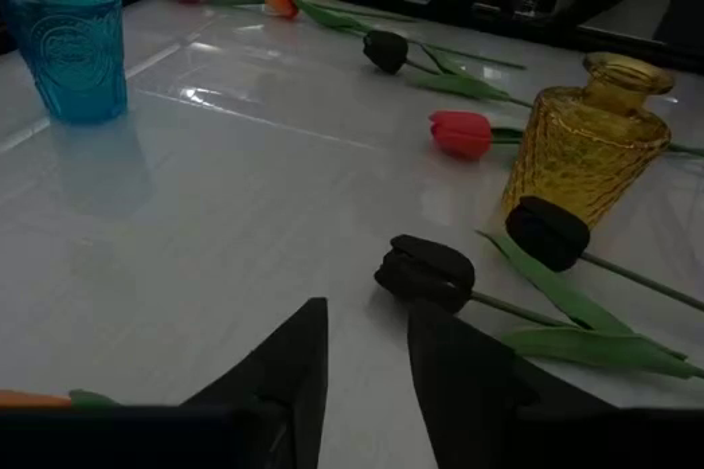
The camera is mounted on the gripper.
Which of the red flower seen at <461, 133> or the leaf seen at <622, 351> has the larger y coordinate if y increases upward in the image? The red flower.
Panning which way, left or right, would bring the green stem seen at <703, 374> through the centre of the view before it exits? Right.
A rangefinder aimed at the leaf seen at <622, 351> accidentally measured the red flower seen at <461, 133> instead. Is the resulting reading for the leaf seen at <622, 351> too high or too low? Too high.
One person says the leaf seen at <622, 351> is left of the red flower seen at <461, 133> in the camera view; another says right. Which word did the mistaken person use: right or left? Left.
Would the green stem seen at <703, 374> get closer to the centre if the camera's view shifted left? No.
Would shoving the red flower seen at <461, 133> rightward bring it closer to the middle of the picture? No.
